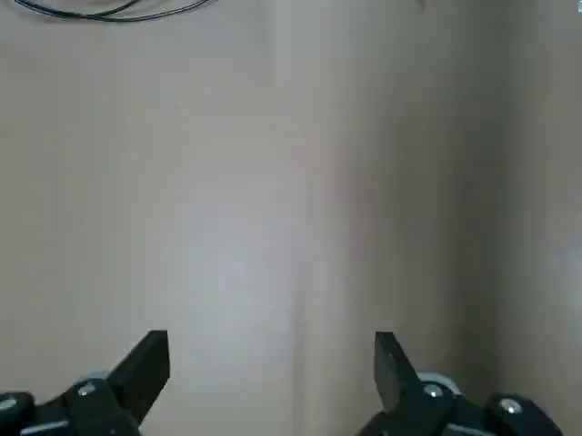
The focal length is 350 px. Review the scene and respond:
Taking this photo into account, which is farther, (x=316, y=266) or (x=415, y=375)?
(x=316, y=266)

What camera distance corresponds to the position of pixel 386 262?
0.634 metres

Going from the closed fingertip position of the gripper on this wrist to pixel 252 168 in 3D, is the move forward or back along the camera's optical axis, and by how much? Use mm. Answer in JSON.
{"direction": "forward", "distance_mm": 472}

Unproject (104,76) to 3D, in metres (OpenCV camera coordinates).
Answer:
(-0.335, -0.261, 0.622)

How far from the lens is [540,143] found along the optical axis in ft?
2.015

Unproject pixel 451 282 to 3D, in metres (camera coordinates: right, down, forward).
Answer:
(0.287, 0.108, 0.634)

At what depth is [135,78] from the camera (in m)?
0.621

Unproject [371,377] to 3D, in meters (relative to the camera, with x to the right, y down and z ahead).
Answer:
(0.146, 0.285, 0.648)

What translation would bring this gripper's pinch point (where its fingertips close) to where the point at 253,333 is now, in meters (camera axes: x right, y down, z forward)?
(-0.064, 0.153, 0.492)

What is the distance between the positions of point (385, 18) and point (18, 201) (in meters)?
0.733

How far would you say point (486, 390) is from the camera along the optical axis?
64.7cm

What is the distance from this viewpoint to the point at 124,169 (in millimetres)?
632

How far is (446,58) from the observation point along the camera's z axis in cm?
60.8

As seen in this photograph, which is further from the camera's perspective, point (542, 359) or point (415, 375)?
point (542, 359)

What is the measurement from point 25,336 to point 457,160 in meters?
0.858

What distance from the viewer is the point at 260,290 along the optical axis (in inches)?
25.28

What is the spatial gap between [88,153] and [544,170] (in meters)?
0.813

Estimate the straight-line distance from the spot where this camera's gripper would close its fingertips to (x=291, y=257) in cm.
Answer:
48.1

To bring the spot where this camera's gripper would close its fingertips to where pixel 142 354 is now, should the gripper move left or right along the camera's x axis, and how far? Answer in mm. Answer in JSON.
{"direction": "left", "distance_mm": 42}

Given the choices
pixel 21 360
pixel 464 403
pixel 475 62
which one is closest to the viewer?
pixel 464 403

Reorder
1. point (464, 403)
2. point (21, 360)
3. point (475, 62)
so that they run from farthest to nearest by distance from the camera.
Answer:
point (21, 360)
point (475, 62)
point (464, 403)

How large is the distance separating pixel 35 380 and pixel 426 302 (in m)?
0.748

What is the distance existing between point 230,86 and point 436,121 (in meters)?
0.366

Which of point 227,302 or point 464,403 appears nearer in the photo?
point 464,403

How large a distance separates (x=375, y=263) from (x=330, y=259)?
0.080 metres

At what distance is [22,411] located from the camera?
0.298 feet

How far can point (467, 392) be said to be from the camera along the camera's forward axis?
0.647m
